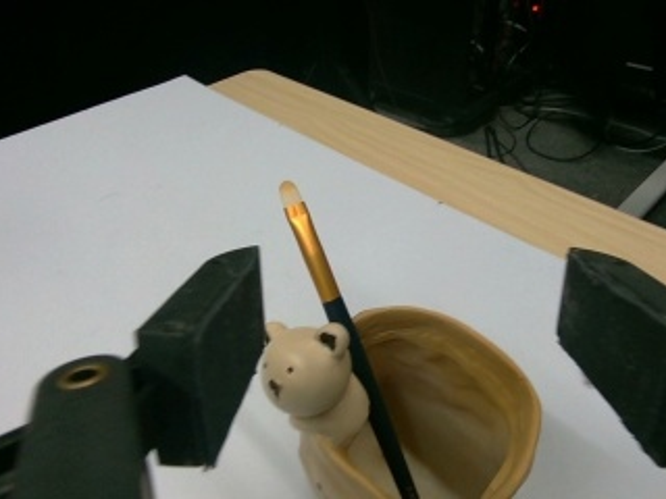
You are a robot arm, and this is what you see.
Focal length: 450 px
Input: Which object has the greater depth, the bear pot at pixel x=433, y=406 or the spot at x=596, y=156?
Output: The spot at x=596, y=156
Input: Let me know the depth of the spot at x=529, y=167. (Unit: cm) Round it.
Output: Roughly 144 centimetres
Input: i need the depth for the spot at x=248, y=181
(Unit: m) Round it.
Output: Roughly 0.38 metres
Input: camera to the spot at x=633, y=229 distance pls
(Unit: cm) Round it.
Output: Roughly 31 centimetres
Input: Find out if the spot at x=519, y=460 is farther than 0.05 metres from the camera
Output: Yes
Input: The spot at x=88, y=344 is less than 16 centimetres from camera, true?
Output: No
